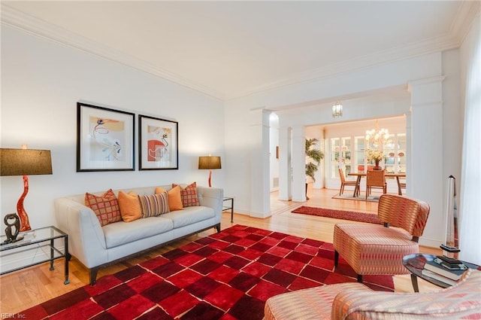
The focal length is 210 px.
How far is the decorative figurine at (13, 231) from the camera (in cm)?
201.0
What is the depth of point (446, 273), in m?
1.392
